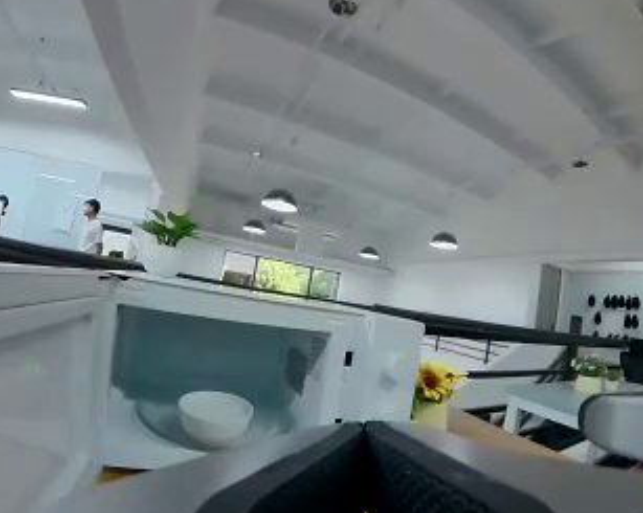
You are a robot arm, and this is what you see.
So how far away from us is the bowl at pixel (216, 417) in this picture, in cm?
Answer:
Maybe 40.0cm.
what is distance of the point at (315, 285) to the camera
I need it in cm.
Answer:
Estimated at 600.6cm.
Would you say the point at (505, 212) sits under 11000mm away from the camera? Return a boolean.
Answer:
True
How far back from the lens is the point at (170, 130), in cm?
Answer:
327.8cm.
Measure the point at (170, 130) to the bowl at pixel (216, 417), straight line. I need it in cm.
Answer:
It comes to 363.2cm.
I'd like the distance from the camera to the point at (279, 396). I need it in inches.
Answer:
It's about 23.6in away.
